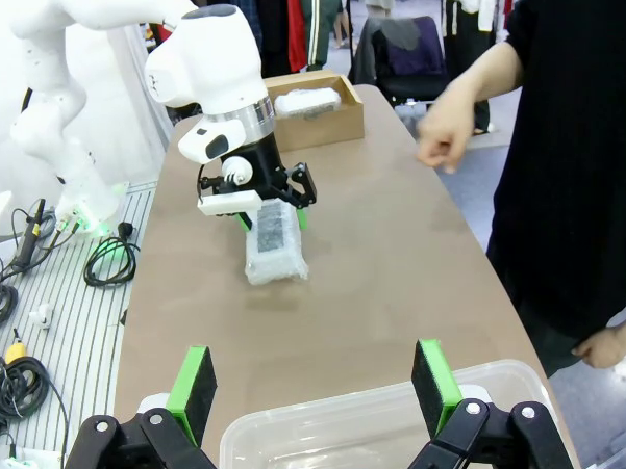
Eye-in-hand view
Tell me the distance from the viewpoint to the spot at (564, 70). In m, please. No need to be exact. Use a full sentence. In this image, the depth of the spot at (564, 70) is roughly 0.43 meters.
Range to the tub near (339, 428)? In m, please. No need to be exact. Use a full sentence. Looking through the camera, the tub near (339, 428) is about 0.38 meters away.
Estimate depth: the spot at (129, 141). In m, please. No need to be exact. Use a full sentence. The spot at (129, 141) lies at roughly 1.88 meters from the camera.
Camera distance of the spot at (518, 98)? In m, please. No need to be exact. Use a full sentence. From where the picture was taken, the spot at (518, 98) is about 2.85 meters away.
Q: distance between the spot at (401, 242) and the spot at (129, 141)? In m, please. No need to be exact. Use a full sentence. A straight line from the spot at (401, 242) to the spot at (129, 141) would be 1.79 meters long.
Can you estimate how far the spot at (472, 177) is from the tub near (339, 428)? In m, please. No need to be exact. Use a full sentence. The segment joining the tub near (339, 428) and the spot at (472, 177) has a length of 2.05 meters.
The spot at (65, 321) or the spot at (242, 184), which one's closer? Use a full sentence. Looking at the spot at (242, 184) and the spot at (65, 321), what sits nearer the lens is the spot at (242, 184).
Which is the closer of the two, the spot at (401, 242) or the spot at (472, 177)? Use a full sentence. In the depth comparison of the spot at (401, 242) and the spot at (472, 177), the closer one is the spot at (401, 242).
